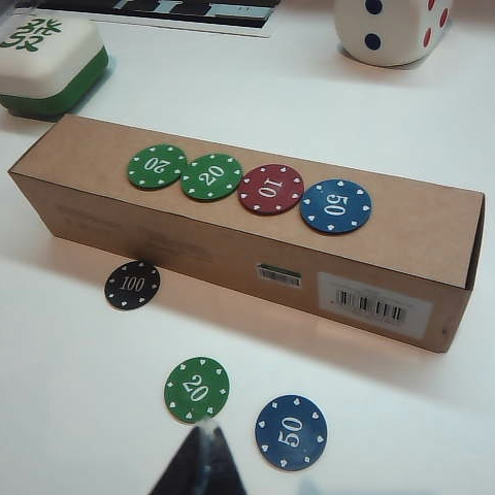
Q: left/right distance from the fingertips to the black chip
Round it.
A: 0.08 m left
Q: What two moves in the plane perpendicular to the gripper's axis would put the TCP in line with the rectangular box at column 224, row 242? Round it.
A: 0.01 m left; 0.06 m down
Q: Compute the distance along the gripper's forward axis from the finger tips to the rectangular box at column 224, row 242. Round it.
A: 0.17 m
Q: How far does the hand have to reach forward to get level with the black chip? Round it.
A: 0.20 m
